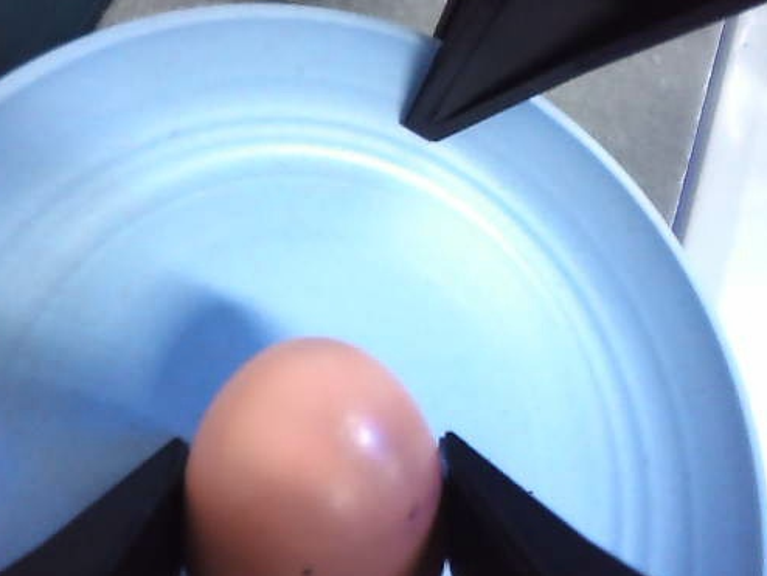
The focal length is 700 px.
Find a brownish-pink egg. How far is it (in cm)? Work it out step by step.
Position in the image: (315, 471)
Opposite edges: (187, 499), (440, 496)
Span in pixels = sqrt((440 - 187)**2 + (499 - 496)**2) = 253 px
True span ~ 3.9 cm
Depth = focal length * true span / span in pixels = 700 * 3.9 / 253 = 10.8 cm
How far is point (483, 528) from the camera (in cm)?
9.8
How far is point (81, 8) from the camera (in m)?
0.239
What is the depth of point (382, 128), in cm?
18.6
